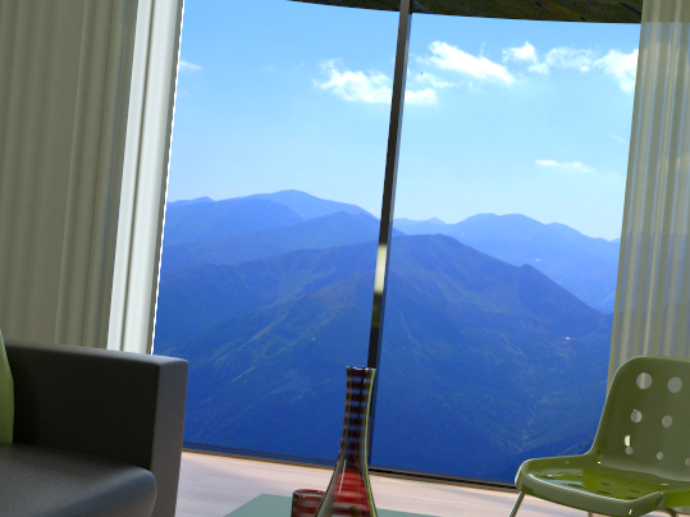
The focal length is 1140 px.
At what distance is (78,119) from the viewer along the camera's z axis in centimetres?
555

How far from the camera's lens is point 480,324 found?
11391 millimetres

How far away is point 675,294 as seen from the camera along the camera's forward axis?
4.93 metres

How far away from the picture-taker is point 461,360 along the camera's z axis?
11.4 meters

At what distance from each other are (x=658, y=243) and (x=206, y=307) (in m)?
7.00

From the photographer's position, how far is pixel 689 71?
499 centimetres

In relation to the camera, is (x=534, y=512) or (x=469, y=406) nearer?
(x=534, y=512)

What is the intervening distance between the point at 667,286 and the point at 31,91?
10.3 feet

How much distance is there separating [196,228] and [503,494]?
674 cm

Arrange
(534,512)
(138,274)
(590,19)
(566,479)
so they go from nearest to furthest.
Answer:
(566,479)
(534,512)
(138,274)
(590,19)

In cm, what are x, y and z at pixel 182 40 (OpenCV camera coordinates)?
(-159, -214, 1121)

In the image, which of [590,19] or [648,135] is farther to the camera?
[590,19]

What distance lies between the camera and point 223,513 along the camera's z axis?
4134 mm

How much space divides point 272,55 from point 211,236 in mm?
1921

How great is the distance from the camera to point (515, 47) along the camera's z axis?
1144 centimetres

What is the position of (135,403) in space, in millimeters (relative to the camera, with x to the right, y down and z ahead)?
(-572, 396, 3084)

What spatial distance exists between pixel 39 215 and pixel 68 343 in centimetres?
64

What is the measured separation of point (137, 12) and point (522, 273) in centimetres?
662

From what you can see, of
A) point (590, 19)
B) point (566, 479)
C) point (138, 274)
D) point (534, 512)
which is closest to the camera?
point (566, 479)

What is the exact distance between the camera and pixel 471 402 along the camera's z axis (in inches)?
448

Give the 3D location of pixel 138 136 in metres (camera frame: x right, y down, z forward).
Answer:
(-0.99, -0.59, 5.49)

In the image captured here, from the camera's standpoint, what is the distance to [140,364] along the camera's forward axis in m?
3.09
